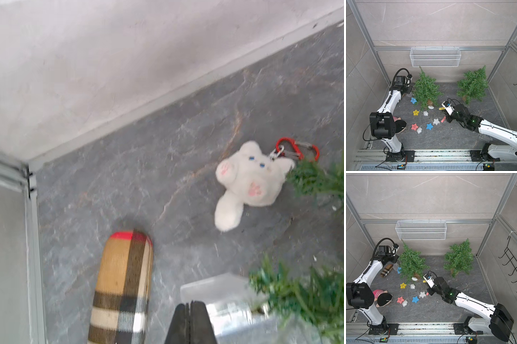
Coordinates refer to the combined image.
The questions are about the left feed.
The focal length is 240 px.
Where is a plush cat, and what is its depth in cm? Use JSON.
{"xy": [247, 182], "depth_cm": 26.4}
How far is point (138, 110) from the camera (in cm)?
38.6
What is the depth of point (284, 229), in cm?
28.0
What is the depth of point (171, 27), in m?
0.313
